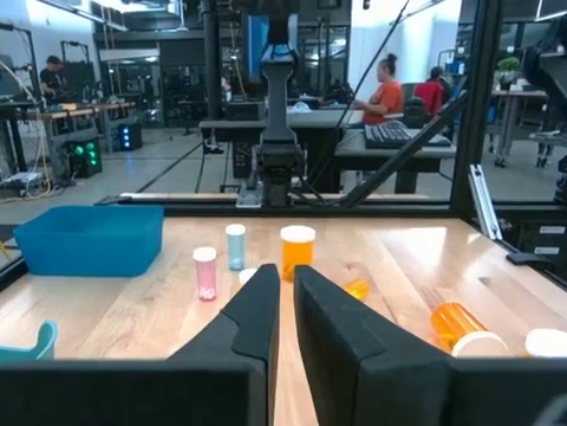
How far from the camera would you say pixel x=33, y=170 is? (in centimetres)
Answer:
About 406.7 centimeters
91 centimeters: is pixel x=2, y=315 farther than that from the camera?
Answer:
No
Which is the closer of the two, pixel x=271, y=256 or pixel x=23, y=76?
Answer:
Pixel x=271, y=256
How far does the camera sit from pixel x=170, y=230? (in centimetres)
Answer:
About 69.0 centimeters
